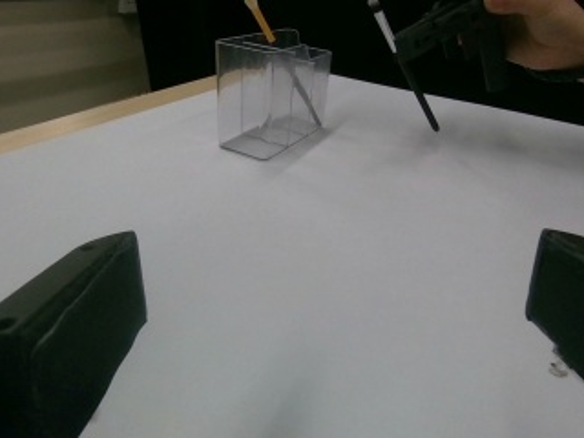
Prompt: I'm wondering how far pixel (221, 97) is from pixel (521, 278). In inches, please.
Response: 11.3 inches

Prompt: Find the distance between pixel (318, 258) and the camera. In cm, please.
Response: 26.7 centimetres

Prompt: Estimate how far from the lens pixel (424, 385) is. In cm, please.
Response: 19.0 centimetres

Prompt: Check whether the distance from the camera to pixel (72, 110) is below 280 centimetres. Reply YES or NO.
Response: YES

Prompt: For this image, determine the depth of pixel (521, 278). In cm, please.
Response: 26.5 centimetres

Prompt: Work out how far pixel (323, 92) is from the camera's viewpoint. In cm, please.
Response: 43.6 centimetres

